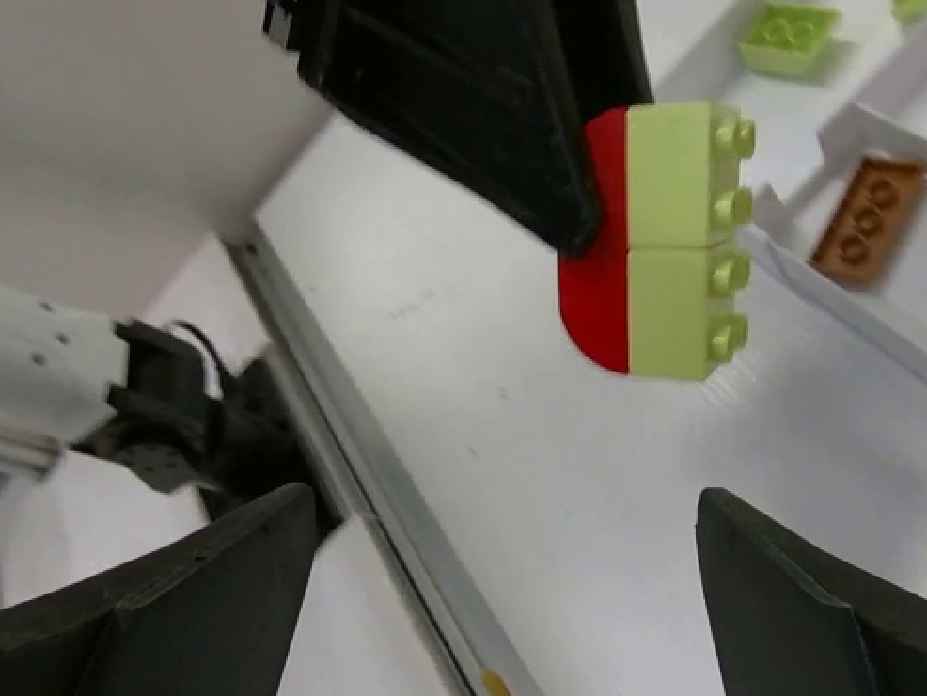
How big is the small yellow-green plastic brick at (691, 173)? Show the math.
Actual size: about 3.1 cm
Edge pixels: (691, 104), (691, 247)
Apparent size = 247 - 104 = 143 px
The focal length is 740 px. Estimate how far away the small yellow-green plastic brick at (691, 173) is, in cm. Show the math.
Depth = focal length * actual size / apparent size = 740 * 3.1 / 143 = 16.0 cm
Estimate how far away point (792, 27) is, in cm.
41.5
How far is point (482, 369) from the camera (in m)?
0.486
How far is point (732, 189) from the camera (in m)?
0.170
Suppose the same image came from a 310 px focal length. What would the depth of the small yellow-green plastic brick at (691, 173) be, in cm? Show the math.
Depth = focal length * actual size / apparent size = 310 * 3.1 / 143 = 6.7 cm
